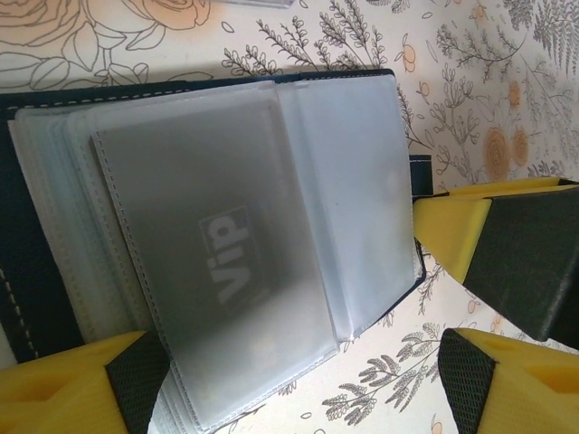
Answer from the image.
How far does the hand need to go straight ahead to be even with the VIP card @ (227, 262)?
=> Measured along the approach axis, the fingertips are short of the VIP card @ (227, 262) by 16 mm.
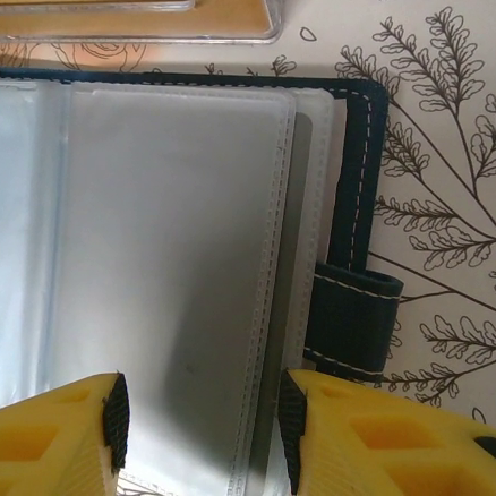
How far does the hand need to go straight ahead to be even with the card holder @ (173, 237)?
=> Measured along the approach axis, the fingertips are short of the card holder @ (173, 237) by 22 mm.
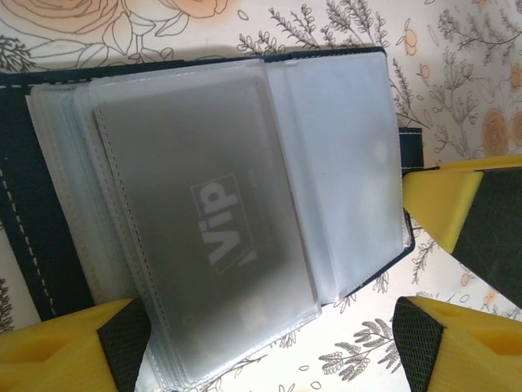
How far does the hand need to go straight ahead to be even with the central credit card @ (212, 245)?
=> Measured along the approach axis, the fingertips are short of the central credit card @ (212, 245) by 13 mm.
